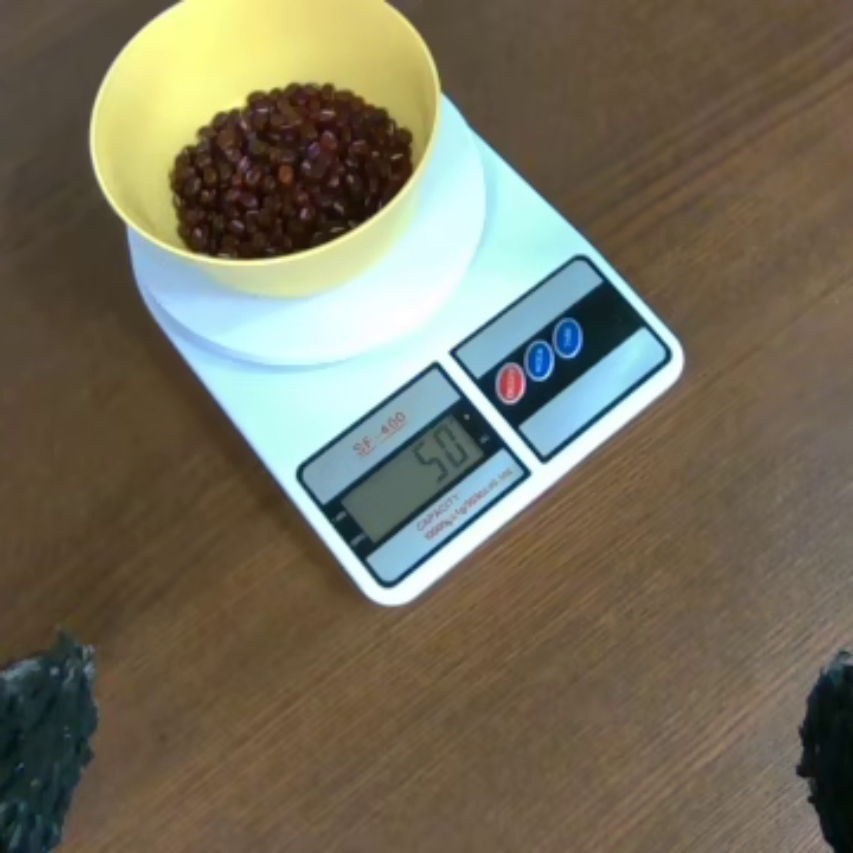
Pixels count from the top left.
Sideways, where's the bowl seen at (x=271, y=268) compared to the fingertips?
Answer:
left by 6 cm
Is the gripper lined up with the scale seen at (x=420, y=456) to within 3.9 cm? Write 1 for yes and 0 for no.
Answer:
0
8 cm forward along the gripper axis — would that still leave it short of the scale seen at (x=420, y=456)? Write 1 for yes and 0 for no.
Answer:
1
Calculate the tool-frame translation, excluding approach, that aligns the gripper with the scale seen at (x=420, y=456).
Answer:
left by 1 cm, down by 6 cm
